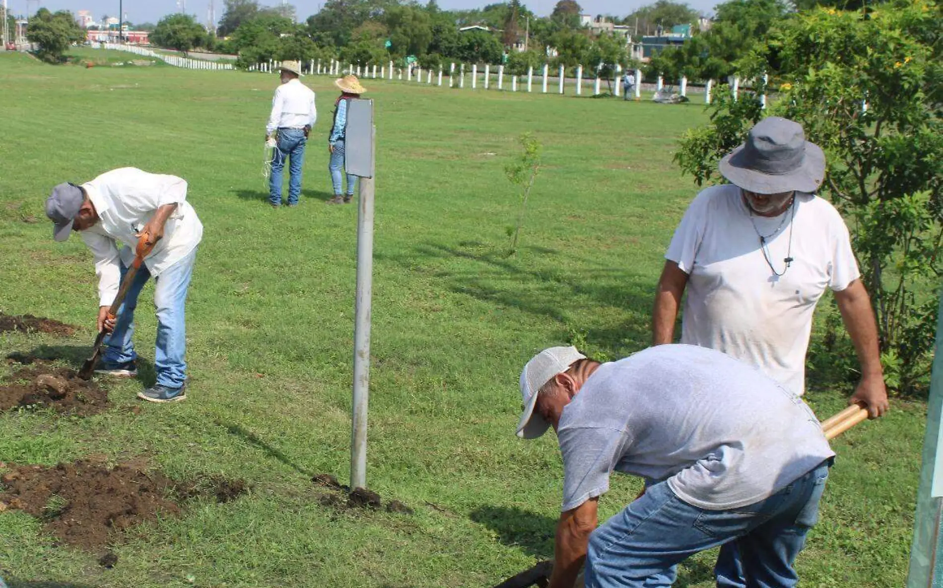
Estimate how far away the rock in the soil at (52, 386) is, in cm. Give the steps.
Opposite edges: (36, 384), (68, 384)
Physical size: about 19.8 cm
Apparent size = 68 - 36 = 32 px
Focal length: about 1020 px
Depth = focal length * physical size / apparent size = 1020 * 19.8 / 32 = 631.1 cm
